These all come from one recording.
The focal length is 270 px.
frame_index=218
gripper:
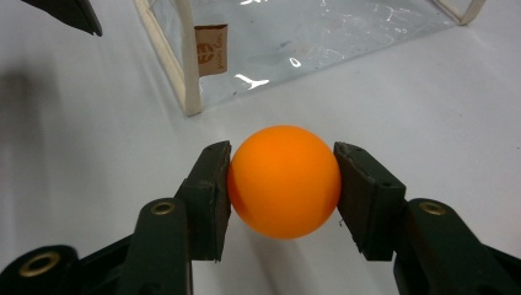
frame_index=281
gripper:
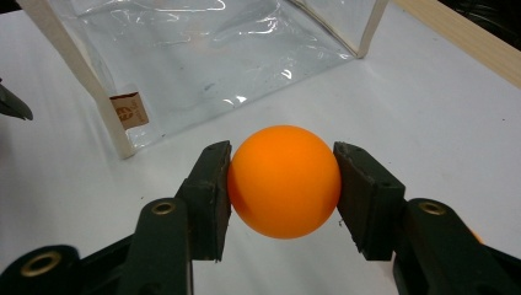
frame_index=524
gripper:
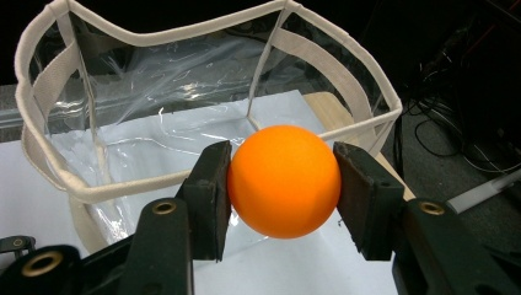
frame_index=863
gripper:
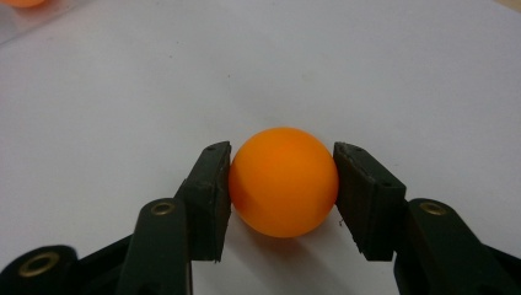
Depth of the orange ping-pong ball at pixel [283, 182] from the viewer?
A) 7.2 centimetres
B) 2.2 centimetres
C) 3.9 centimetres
A)
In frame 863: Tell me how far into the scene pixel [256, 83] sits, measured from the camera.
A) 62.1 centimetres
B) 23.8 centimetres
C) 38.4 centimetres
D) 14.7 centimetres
D)
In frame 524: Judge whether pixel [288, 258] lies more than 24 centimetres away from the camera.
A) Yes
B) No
A)
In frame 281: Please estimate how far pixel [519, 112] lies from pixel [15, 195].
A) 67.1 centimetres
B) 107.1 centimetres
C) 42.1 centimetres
C)
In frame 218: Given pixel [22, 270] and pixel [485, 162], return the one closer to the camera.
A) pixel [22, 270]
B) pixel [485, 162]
A)
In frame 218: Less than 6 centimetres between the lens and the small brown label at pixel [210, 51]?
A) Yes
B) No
B)
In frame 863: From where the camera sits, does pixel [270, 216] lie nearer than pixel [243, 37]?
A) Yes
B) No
A)
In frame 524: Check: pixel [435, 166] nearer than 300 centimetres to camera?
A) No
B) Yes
B)
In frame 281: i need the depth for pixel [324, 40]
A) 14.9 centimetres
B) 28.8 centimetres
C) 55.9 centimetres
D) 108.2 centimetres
B)
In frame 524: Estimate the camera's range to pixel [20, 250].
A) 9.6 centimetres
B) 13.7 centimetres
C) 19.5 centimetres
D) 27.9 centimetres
C)
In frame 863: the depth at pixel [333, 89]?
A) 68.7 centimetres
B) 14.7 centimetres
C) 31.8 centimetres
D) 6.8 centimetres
B)
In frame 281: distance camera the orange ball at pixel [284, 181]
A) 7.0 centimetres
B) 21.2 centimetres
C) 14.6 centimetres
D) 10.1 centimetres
A)
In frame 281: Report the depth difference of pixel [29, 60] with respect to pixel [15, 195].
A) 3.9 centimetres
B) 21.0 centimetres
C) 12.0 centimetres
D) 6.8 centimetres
D)
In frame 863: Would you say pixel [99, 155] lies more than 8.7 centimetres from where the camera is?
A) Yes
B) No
A)
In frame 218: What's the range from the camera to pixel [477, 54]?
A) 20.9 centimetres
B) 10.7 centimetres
A)
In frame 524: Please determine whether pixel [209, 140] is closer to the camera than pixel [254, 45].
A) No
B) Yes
A)
